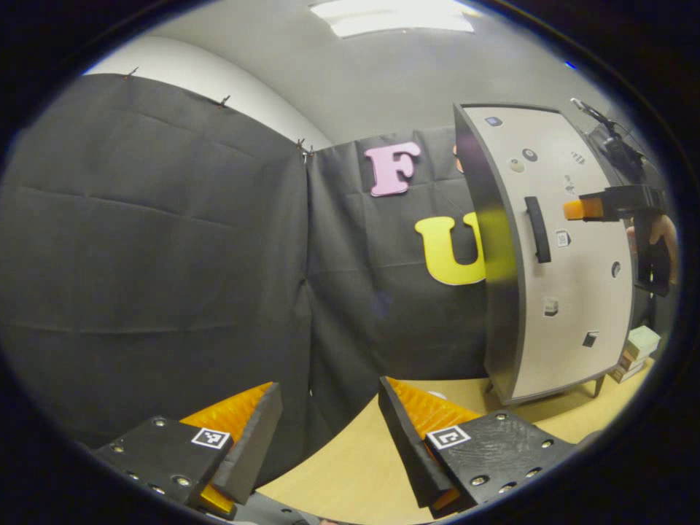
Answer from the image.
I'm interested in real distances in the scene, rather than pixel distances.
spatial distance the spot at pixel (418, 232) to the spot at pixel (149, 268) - 1.04 metres
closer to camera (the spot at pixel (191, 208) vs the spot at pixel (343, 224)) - The spot at pixel (191, 208)
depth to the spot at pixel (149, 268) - 0.49 metres
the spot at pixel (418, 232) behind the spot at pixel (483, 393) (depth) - 0.37 metres
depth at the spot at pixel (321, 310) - 1.10 metres
